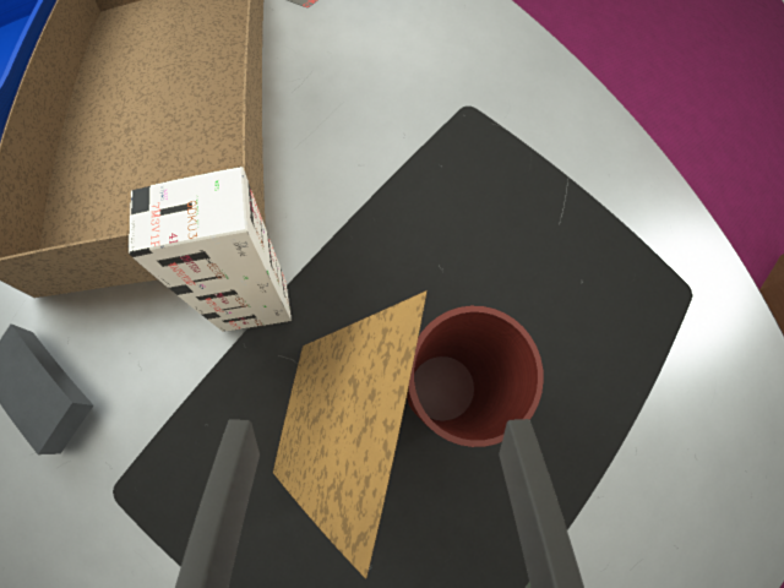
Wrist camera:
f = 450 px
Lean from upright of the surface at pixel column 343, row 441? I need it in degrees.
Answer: 18°.
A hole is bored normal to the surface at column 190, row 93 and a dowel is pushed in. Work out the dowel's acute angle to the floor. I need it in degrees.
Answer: 90°.
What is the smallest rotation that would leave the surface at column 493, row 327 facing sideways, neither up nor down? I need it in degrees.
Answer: 7°.
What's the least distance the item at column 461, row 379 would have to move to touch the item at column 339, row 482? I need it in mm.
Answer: 8 mm.
